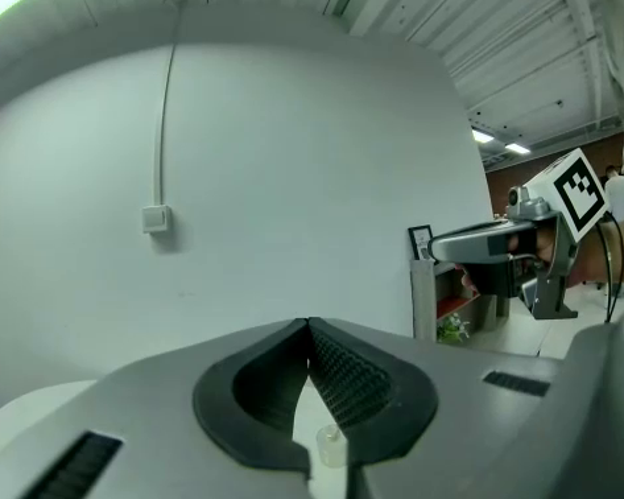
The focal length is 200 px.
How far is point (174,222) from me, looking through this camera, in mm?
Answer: Approx. 603 mm.
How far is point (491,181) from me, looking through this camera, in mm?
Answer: Approx. 4620 mm.
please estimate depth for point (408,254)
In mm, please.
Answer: Approx. 908 mm.
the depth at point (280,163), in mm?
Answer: Approx. 707 mm.
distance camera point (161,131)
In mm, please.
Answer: Approx. 559 mm.
